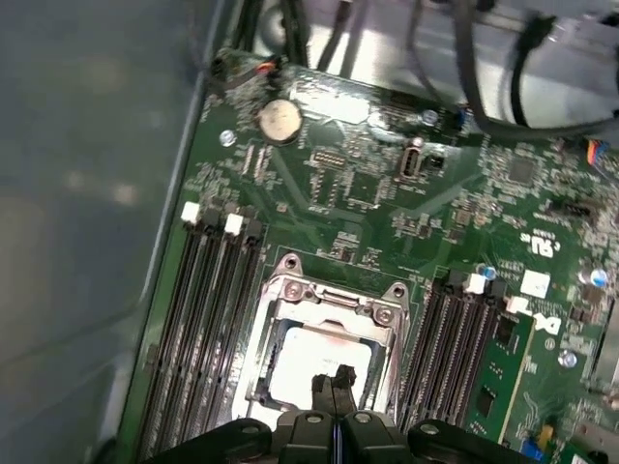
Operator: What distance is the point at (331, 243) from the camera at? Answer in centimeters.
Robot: 19.5 cm.
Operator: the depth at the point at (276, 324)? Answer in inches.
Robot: 7.6 in.
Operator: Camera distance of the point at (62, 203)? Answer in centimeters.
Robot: 11.0 cm.
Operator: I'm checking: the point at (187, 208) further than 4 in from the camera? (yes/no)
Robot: Yes.
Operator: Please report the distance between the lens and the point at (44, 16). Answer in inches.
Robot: 3.4 in.
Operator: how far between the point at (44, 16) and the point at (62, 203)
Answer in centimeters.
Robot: 4.8 cm.
